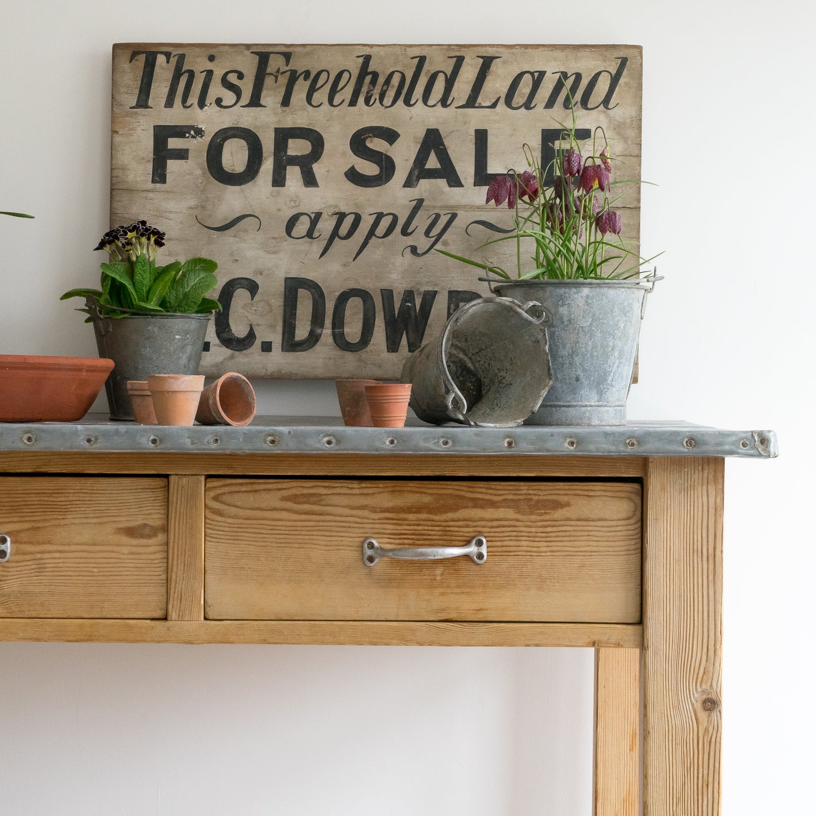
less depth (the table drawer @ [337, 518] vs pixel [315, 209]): The table drawer @ [337, 518]
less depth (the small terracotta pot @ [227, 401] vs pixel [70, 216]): The small terracotta pot @ [227, 401]
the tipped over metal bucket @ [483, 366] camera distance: 158 cm
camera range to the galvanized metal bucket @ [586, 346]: 153 cm
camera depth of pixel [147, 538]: 140 cm
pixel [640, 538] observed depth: 139 cm
